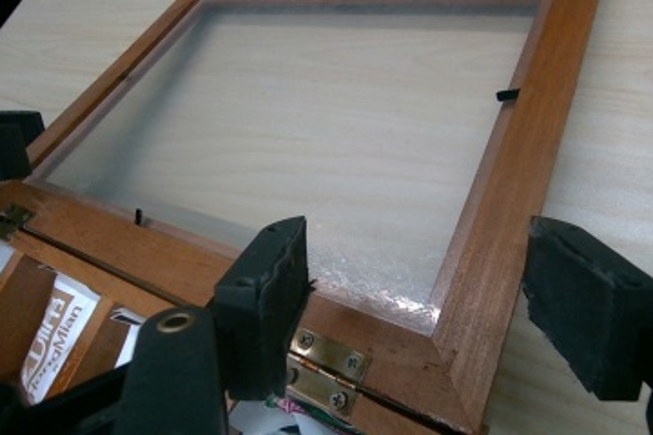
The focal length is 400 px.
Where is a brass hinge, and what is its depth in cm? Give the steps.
Position in the image: (327, 367)
Edges: (310, 400), (335, 342)
Size in pixels = √((335 - 310)² + (400 - 342)²) = 63 px
Actual size ≈ 1.6 cm
Distance from the camera = focal length · actual size / size in pixels = 400 · 1.6 / 63 = 10.2 cm
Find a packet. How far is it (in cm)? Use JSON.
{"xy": [73, 299], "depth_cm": 16.5}
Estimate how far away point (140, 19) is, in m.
0.308
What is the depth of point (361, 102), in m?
0.202
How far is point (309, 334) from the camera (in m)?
0.110
